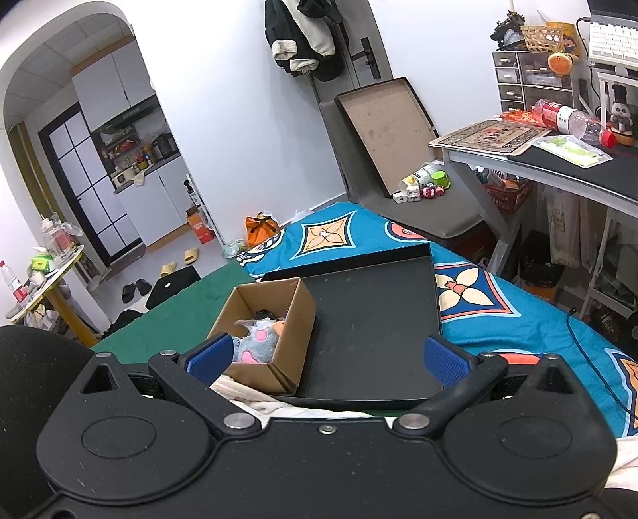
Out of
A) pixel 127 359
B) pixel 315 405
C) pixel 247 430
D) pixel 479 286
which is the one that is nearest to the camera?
pixel 247 430

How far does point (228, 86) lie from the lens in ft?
4.55

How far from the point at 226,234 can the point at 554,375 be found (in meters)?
1.81

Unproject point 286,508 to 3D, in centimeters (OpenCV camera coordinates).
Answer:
(-0.6, 3.8, 3.4)

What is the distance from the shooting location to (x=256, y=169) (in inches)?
65.57

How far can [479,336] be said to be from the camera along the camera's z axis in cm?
40.6

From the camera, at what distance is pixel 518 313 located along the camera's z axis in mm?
408

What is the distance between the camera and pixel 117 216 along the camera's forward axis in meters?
2.62

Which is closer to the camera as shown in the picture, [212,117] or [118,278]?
[212,117]

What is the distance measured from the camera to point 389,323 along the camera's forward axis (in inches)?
19.50

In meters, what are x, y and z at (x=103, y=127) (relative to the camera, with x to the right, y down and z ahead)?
(-2.108, -1.279, 1.988)

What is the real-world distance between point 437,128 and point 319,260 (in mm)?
727

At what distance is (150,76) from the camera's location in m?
1.15

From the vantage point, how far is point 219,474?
0.131 feet

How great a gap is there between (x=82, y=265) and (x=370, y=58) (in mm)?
3267

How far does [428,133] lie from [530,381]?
114.2 centimetres

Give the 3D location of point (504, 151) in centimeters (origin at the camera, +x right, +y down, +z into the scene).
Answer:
(28.7, -18.1, 39.8)

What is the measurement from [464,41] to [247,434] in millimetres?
1044

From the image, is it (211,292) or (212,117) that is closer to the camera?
(211,292)

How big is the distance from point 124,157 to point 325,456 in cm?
331.5

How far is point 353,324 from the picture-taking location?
524 millimetres

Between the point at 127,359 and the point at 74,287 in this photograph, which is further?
the point at 74,287

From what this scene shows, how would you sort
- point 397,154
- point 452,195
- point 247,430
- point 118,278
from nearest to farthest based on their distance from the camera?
point 247,430, point 452,195, point 397,154, point 118,278
